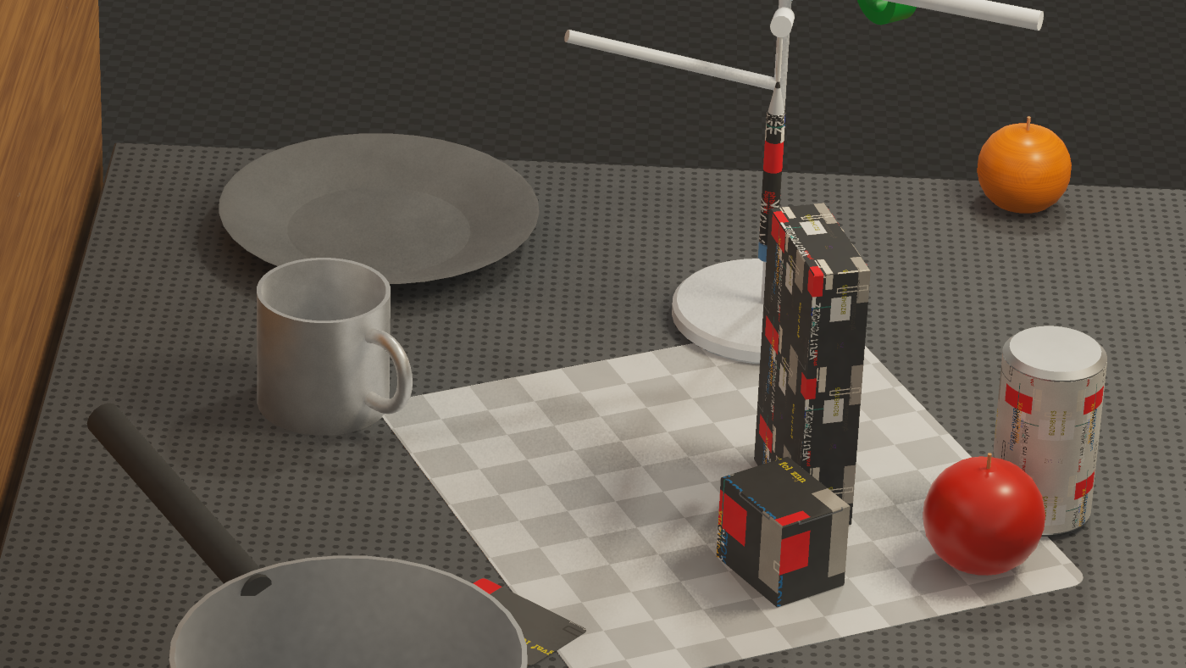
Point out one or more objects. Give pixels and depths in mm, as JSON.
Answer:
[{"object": "plate", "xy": [380, 205], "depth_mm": 3083}, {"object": "box", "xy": [812, 347], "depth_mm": 2659}]

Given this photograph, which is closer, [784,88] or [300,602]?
[300,602]

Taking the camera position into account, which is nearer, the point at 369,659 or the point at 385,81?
the point at 369,659

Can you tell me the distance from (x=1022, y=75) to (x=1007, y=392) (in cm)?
241.7

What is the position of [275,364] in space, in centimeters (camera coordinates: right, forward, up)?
(-20.8, 279.7, -2.0)

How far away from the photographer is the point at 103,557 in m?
2.675

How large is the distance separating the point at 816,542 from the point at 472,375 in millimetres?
343

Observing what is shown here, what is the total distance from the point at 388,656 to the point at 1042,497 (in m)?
0.464

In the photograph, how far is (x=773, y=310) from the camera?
272.4 cm

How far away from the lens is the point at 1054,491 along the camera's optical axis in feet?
8.890

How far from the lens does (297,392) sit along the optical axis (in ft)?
9.178

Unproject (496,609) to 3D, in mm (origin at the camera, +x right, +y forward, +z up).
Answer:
(-55, 2435, -157)

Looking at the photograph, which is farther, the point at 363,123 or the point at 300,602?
the point at 363,123

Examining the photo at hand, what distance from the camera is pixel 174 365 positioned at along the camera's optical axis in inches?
113.51

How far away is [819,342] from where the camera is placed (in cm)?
265.8

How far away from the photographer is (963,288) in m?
3.013

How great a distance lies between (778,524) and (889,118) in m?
2.380

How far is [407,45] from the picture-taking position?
5088 millimetres
